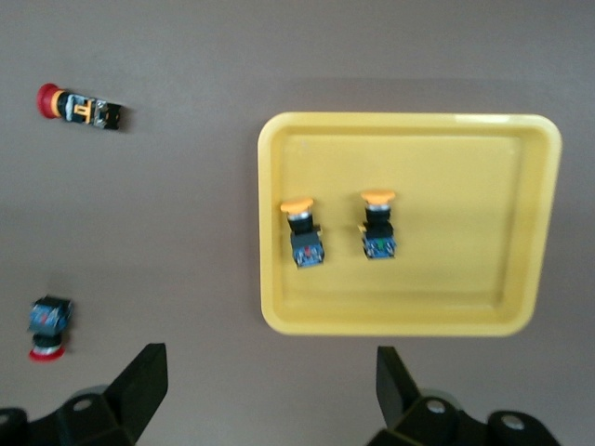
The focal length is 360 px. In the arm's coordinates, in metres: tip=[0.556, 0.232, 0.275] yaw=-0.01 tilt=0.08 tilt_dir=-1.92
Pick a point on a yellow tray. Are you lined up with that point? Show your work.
Yellow tray: at (445, 279)
Going straight down, the gripper lands at: (294, 233)
Offset right in the image ≈ 0.192 m
Offset up in the image ≈ -0.068 m
Image right, in the arm's axes = (cos(yaw), sin(yaw)) = (cos(-0.01), sin(-0.01)) = (1.000, -0.010)
Image up, in the arm's axes = (-sin(yaw), cos(yaw)) = (0.010, 1.000)
Move = offset right × image right + offset up × image up = 0.192 × (1.000, -0.010) + (-0.068) × (0.010, 1.000) = (0.191, -0.070) m
Goal = tip + move = (0.556, 0.232) + (0.191, -0.070) = (0.747, 0.162) m
Length of the move = √(0.191² + (-0.070)²) = 0.203 m
Lined up (within 0.02 m)? 0.203 ≥ 0.02, so no
